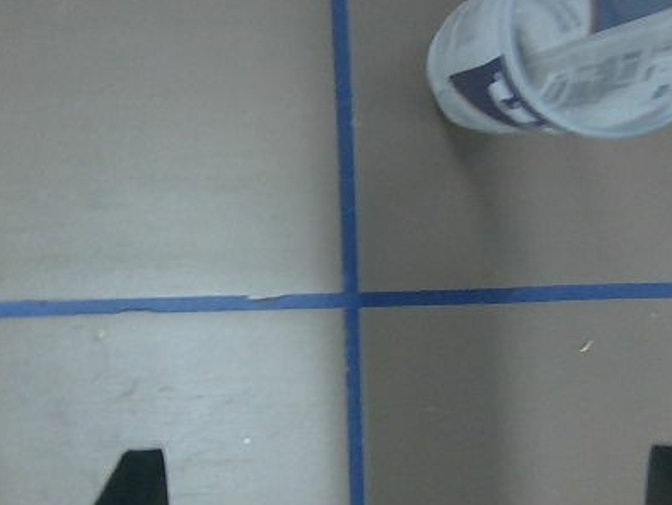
camera to the surface at (86,2) distance pls
Roughly is fine.
46 centimeters from the camera.
What's the depth to the surface at (323,236)? Roughly is fine.
49 centimeters or so.
Would the surface at (99,464) be more than 80 centimeters from the camera in this shot? (yes/no)
No
Where along the depth axis is the surface at (398,406), counting from the camera? Roughly is fine.
It's 51 centimeters away.
